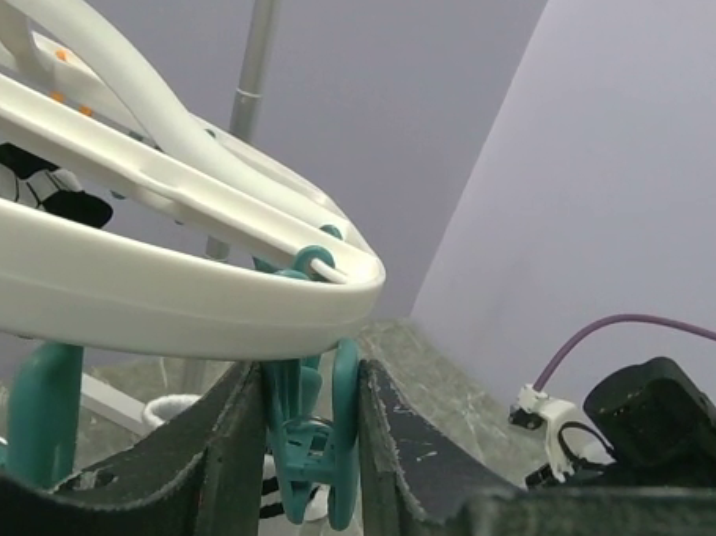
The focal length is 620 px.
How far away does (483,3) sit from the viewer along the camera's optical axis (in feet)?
2.861

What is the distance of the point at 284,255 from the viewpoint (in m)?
0.185

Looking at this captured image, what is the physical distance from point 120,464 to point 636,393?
1.374 feet

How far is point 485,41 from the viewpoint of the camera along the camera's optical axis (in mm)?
913

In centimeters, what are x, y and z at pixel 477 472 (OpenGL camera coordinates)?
(1.6, -2.7, -8.0)

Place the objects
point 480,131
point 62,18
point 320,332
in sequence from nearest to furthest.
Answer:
point 320,332, point 62,18, point 480,131

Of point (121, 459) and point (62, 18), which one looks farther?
point (62, 18)

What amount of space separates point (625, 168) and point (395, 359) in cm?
45.3

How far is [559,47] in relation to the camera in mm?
930

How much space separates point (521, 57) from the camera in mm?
979

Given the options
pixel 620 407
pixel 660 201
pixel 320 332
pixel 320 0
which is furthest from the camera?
pixel 660 201

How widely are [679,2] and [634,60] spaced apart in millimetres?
81

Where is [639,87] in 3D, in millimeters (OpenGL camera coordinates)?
(378, 242, -845)

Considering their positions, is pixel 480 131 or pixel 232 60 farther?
pixel 480 131

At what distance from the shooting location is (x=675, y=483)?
0.430 m

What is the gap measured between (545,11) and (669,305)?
472mm

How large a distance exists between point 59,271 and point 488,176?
0.997m

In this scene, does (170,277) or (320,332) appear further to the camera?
(320,332)

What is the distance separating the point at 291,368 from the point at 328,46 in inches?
26.72

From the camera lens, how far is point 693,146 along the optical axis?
80.0 cm

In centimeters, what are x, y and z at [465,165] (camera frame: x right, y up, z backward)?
(17.7, 16.9, -103.9)

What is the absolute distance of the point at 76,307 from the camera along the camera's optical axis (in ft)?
0.292

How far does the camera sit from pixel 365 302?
0.146 metres
